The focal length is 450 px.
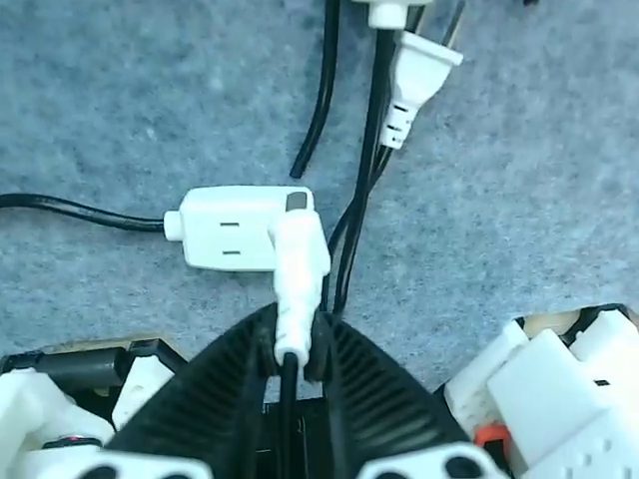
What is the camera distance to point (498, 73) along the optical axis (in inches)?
6.54

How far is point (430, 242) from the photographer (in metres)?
0.20

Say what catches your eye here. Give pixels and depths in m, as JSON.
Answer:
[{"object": "white outlet block", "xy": [235, 229], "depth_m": 0.163}, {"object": "white two-prong plug", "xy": [300, 264], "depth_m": 0.124}, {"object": "grey carpet", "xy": [120, 120], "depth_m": 0.160}]

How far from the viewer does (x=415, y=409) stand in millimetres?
90

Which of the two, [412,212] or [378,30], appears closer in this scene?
[378,30]

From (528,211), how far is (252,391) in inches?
5.84

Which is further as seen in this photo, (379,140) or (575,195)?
(575,195)

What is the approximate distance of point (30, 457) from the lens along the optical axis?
0.575 feet

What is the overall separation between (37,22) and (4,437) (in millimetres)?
147

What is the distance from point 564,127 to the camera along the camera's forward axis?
17.9 centimetres

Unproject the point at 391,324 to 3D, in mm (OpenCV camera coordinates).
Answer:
(29, 41, 216)

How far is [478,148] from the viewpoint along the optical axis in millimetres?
179

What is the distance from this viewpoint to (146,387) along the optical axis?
0.20 metres

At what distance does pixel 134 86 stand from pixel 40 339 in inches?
4.87

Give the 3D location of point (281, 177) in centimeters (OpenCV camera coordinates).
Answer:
(-2.0, -2.5, 17.6)

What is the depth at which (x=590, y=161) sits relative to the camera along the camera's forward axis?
0.19 meters

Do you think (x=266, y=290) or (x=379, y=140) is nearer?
(x=379, y=140)

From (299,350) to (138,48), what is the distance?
0.370 feet
